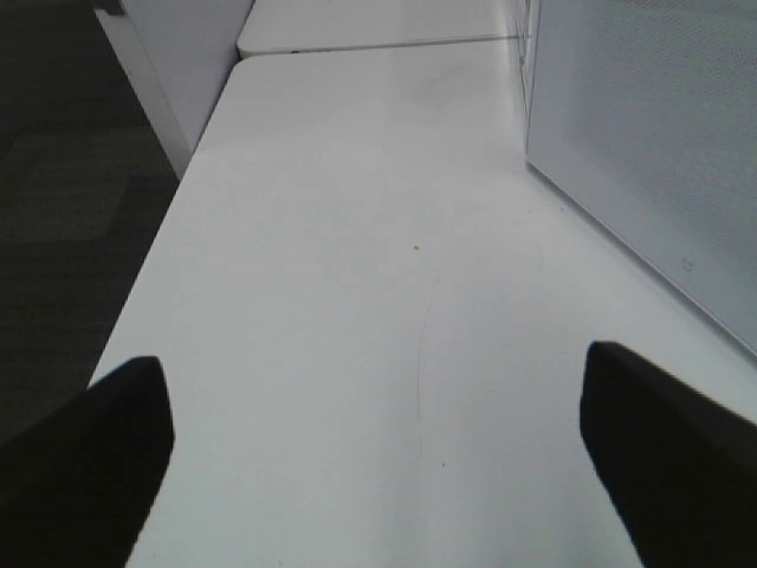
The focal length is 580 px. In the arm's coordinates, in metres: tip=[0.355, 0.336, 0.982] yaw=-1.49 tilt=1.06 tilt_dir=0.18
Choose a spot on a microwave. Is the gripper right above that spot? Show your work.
Microwave: pixel (640, 88)
Going straight down, the gripper lands: below the picture
Error right in the picture ≈ 0.151 m
Error up in the picture ≈ 0.269 m
Picture right, in the arm's axes = (cos(yaw), sin(yaw)) = (cos(-1.49), sin(-1.49)) = (0.081, -0.997)
Picture up, in the arm's axes = (-sin(yaw), cos(yaw)) = (0.997, 0.081)
Move = error right × picture right + error up × picture up = 0.151 × (0.081, -0.997) + 0.269 × (0.997, 0.081) = (0.280, -0.129) m
Goal = tip + move = (0.355, 0.336) + (0.280, -0.129) = (0.635, 0.207) m
Distance to move = √(0.280² + (-0.129)²) = 0.308 m
Lined up (within 0.02 m)? 0.308 ≥ 0.02, so no
